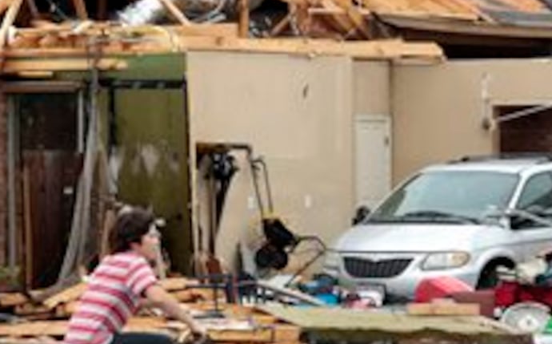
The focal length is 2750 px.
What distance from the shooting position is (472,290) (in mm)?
26820

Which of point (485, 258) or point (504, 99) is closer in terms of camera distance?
point (485, 258)

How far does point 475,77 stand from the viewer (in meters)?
33.1

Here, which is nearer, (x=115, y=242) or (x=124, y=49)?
(x=115, y=242)

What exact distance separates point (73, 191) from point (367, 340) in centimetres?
821

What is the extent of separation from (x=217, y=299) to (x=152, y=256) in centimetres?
1047

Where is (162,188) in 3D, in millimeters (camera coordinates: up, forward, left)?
(-178, 29232, 1211)

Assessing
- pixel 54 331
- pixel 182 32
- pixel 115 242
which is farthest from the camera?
pixel 182 32

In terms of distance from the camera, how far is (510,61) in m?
33.2

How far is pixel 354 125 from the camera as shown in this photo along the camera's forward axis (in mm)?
32140

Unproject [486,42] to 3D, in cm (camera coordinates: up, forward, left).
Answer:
(168, 3570, -274)

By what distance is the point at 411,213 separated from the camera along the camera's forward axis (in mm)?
28645

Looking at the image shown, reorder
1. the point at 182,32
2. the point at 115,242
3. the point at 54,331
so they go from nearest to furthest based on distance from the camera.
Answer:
the point at 115,242
the point at 54,331
the point at 182,32

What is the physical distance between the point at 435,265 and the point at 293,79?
4147 millimetres

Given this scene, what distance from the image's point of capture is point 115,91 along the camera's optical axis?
2944 cm

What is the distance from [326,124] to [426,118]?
2262mm

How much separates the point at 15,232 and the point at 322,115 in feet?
13.0

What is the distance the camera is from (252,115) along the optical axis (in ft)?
98.1

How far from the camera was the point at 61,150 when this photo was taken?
2981cm

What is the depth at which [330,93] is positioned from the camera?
3138 cm

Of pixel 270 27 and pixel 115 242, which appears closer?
pixel 115 242

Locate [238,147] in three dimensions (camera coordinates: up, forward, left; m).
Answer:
(0.27, 29.67, 0.40)

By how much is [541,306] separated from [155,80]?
17.1ft
